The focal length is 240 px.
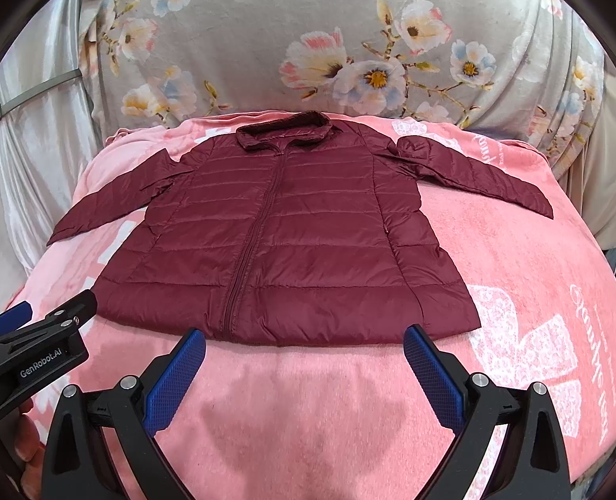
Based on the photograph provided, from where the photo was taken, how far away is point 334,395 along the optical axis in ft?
0.63

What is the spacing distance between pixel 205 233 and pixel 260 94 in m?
0.50

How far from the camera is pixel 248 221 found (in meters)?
0.34

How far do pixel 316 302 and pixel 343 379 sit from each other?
0.08 metres

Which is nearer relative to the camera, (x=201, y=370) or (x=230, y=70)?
(x=201, y=370)

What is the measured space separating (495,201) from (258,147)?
20.81 inches

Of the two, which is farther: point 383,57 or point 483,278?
point 383,57

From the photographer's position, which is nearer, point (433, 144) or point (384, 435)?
point (384, 435)

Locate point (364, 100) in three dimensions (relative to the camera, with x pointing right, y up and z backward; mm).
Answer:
(164, 435, -607)

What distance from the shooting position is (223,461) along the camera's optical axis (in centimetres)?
14.5

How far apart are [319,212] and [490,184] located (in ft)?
1.30

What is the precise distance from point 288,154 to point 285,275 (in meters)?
0.34

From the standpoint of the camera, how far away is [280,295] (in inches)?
9.50

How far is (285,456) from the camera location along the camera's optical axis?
0.15m

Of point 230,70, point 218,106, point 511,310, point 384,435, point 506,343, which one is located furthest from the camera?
point 218,106

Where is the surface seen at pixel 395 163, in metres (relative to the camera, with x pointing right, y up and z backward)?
(0.174, 0.173, -0.447)

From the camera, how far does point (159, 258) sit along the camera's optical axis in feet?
0.98

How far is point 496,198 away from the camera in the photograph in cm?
39.2

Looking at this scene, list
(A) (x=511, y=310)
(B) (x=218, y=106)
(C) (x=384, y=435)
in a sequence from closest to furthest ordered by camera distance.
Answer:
(C) (x=384, y=435), (A) (x=511, y=310), (B) (x=218, y=106)

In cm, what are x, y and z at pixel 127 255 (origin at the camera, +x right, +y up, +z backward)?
(-28.2, -0.6, -31.0)

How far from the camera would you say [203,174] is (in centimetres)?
47.9

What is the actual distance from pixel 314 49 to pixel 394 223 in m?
0.50

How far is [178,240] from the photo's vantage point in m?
0.32
